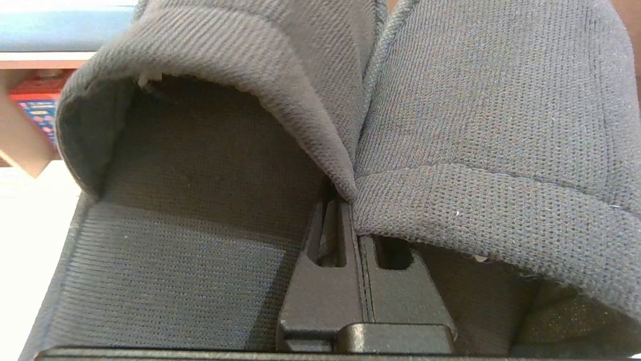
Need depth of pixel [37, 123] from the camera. 79.8 cm
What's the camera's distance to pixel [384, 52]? 14.8 cm
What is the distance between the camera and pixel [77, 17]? 53.7 cm
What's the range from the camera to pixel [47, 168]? 91.3 cm
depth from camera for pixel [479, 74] 12.5 cm
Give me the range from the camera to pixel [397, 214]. 10.8 cm
